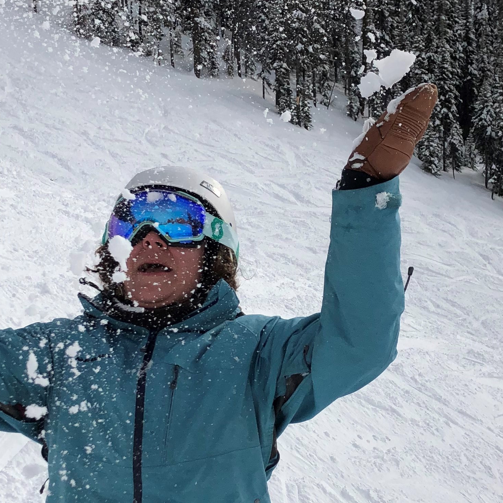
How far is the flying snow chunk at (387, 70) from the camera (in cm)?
279.7
